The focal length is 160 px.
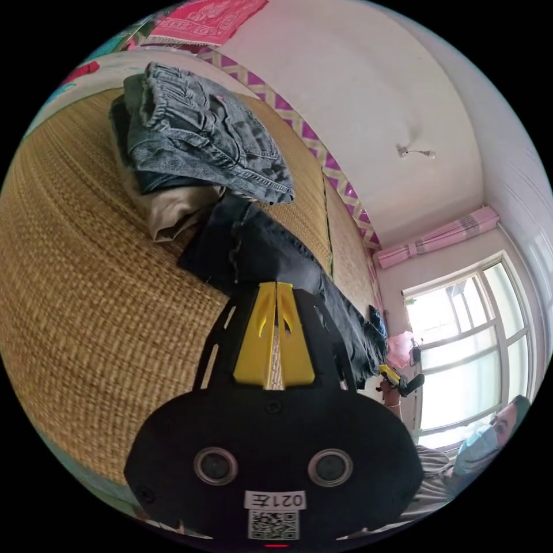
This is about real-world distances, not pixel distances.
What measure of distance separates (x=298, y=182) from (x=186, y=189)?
68.0cm

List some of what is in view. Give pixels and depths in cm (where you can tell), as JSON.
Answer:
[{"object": "beige garment", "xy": [173, 210], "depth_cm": 18.0}, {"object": "black jeans", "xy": [254, 253]}]

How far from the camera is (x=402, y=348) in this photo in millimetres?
1265

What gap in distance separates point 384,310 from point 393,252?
91.0cm

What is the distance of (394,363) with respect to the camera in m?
1.272

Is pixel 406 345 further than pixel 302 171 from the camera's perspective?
Yes

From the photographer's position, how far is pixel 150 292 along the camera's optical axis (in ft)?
0.554

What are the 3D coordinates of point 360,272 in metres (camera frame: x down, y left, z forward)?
(-0.077, -0.690, 1.246)

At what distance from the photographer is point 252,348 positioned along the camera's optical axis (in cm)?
7.4

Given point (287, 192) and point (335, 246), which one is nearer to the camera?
point (287, 192)

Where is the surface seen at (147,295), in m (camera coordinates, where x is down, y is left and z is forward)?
(0.017, 0.165, 0.165)

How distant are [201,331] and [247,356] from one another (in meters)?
0.169

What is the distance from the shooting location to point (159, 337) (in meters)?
0.163

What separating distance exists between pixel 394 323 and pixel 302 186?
2.046 m

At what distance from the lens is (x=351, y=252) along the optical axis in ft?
3.886

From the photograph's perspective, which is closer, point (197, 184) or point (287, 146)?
point (197, 184)

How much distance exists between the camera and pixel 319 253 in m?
0.606

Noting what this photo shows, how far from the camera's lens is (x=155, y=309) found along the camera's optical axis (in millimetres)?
170
